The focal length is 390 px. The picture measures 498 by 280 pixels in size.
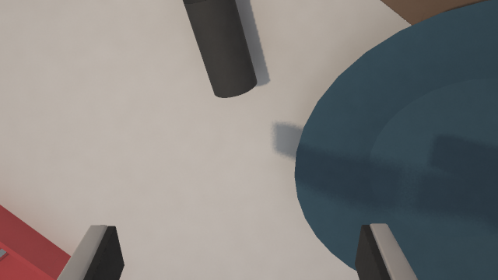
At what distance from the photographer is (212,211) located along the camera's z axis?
0.247 meters

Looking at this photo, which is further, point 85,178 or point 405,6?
point 85,178

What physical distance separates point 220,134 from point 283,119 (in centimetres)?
3.6

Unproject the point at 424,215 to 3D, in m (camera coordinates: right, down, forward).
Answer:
(0.094, 0.041, 0.210)

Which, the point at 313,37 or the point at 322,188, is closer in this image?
the point at 313,37

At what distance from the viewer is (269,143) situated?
20.9cm

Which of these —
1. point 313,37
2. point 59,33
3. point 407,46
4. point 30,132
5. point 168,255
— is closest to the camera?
point 407,46

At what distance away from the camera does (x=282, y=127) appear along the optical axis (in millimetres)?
203

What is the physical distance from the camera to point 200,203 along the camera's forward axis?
244 millimetres

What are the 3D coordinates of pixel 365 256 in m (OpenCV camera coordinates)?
(0.032, 0.032, 0.107)

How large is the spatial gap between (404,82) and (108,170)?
17.8 cm

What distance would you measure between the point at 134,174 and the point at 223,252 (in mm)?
80

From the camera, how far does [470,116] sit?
175 mm

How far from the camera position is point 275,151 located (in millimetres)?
212

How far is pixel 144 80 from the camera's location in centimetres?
20.3

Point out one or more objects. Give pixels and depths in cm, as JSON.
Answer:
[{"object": "plate", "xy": [411, 147], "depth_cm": 19.0}, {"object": "battery", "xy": [221, 46], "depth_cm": 16.3}]

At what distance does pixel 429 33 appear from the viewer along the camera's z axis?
148 mm

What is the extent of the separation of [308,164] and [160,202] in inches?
4.27
